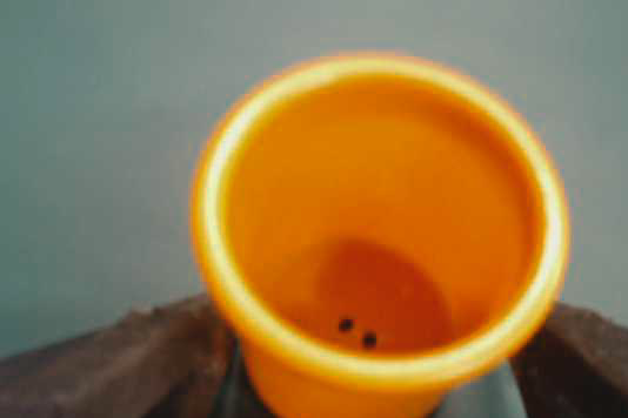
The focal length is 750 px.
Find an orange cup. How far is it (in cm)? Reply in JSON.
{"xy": [382, 231], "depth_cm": 13.7}
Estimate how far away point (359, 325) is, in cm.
15.3
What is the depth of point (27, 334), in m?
0.16
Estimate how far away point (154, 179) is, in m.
0.18
